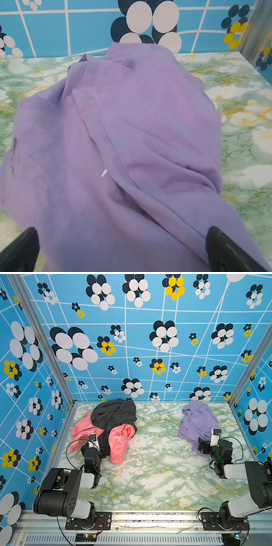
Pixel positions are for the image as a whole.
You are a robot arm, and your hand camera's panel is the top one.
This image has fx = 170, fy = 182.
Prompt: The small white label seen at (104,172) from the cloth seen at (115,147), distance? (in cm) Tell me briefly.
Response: Just about 2.2 cm.

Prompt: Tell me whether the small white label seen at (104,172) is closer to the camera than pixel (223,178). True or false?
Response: true

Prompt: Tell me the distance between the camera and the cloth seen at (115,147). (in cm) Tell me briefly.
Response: Its depth is about 14.8 cm.

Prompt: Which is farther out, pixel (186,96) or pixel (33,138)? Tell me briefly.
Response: Pixel (186,96), I'd say.

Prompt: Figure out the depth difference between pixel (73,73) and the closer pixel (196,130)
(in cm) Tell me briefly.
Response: Roughly 4.9 cm farther from the camera.

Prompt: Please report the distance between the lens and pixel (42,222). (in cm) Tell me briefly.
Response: Estimated at 12.1 cm.

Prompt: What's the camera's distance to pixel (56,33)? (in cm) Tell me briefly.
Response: Somewhere near 37.3 cm.

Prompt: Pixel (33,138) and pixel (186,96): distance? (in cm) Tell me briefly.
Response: I get 15.7 cm.

